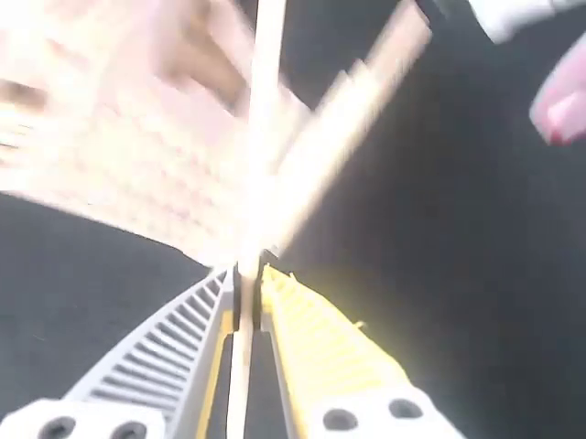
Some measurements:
Of the spot at 547,198 and the spot at 562,411, which is a longer way from the camera? -> spot at 547,198
How far away from the viewer does the spot at 406,277 sit? [centimeters] Round it. Digits only. -> 27
Judging from the image, how far is the spot at 459,208 from the spot at 433,380? [centimeters] Round it. Digits only. -> 11
